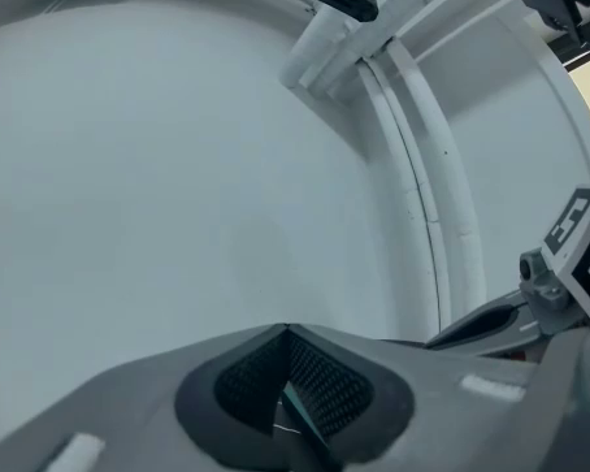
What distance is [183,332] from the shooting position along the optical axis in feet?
1.689

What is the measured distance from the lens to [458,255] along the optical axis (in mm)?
606

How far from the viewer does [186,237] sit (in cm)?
56.7

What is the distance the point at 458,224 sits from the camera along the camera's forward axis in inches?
22.94

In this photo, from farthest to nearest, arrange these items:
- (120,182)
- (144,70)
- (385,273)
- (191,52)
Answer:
(385,273), (191,52), (144,70), (120,182)

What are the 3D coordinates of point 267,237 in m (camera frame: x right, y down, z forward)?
(-0.104, 0.005, 0.719)

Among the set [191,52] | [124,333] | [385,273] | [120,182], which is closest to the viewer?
[124,333]

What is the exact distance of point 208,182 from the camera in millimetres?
630

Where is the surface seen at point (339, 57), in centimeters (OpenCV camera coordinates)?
(24.2, -90.5, 76.7)

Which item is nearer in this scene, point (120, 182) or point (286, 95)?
point (120, 182)

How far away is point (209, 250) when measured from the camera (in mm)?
601

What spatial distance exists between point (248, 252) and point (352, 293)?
0.540 metres

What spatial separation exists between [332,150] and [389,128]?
330 millimetres

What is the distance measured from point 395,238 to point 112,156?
1.338 meters

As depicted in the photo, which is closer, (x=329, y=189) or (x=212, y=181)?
(x=212, y=181)

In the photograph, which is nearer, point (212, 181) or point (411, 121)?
point (212, 181)

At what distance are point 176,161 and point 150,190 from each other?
13.5cm

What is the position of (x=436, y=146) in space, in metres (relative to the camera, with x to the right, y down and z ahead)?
(0.537, -0.331, 0.609)

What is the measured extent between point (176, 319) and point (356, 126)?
1.446m

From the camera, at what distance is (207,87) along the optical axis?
67.3 centimetres

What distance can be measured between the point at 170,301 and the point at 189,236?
8.24 inches

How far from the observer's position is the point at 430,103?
0.598m

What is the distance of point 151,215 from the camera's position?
51.5 centimetres
